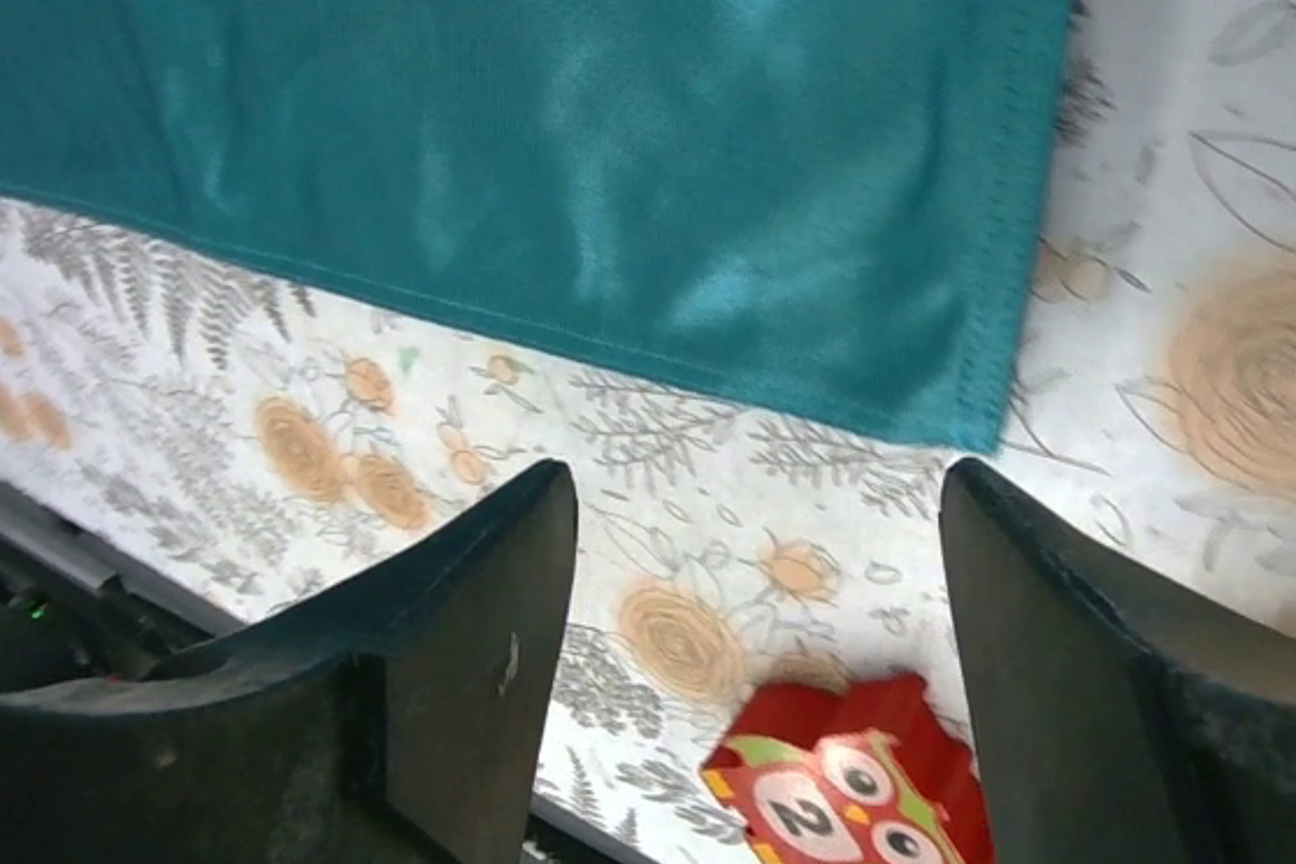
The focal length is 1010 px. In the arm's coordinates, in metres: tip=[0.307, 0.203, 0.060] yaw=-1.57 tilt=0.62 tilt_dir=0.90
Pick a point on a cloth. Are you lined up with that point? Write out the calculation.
Cloth: pixel (570, 63)
Where the gripper would land if it went straight down: (897, 329)
Offset right in the image ≈ -0.073 m
Offset up in the image ≈ 0.041 m
Image right, in the arm's axes = (cos(yaw), sin(yaw)) = (cos(-1.57), sin(-1.57)) = (0.001, -1.000)
Image up, in the arm's axes = (-sin(yaw), cos(yaw)) = (1.000, 0.001)
Move = offset right · image right + offset up · image up = -0.073 · (0.001, -1.000) + 0.041 · (1.000, 0.001) = (0.041, 0.073) m
New position = tip + move = (0.307, 0.203) + (0.041, 0.073) = (0.348, 0.276) m
Length of the move = √(0.041² + 0.073²) = 0.084 m
Lined up (within 0.02 m)? 0.084 ≥ 0.02, so no
